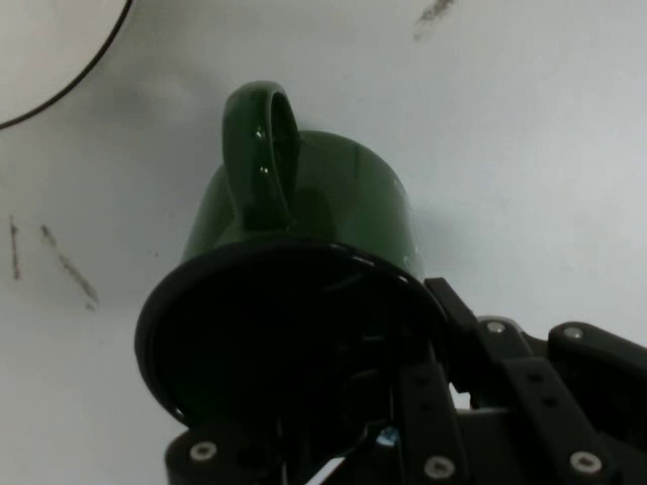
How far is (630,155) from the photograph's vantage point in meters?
0.266

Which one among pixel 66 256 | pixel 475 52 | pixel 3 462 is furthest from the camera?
pixel 3 462

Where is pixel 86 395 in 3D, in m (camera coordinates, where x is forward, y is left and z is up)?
(0.313, 0.121, -0.078)

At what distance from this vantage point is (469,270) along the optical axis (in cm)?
28.4

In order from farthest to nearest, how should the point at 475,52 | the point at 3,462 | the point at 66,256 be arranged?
the point at 3,462, the point at 66,256, the point at 475,52

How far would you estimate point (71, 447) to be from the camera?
322mm

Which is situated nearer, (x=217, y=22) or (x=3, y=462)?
(x=217, y=22)

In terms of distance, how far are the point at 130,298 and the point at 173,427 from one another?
0.236 feet

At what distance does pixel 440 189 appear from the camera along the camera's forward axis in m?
0.276

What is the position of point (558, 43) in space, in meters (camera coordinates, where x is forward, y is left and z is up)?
(0.259, -0.098, 0.083)

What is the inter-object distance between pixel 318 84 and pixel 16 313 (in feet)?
0.611

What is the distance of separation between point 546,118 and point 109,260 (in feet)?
0.689

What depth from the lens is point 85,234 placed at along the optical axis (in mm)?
293

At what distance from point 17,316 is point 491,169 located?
238 millimetres

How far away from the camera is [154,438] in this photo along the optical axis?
0.317m

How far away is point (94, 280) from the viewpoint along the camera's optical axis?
0.977 ft

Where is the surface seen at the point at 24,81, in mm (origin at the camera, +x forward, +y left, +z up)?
(270, 131, 70)

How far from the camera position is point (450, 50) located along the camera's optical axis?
26.2 centimetres

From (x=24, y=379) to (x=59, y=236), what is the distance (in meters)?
0.079

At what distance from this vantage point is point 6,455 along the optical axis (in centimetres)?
32.6

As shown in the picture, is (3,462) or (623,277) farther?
(3,462)

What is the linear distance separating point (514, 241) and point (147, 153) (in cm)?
17.2

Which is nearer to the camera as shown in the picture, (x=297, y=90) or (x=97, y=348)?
(x=297, y=90)
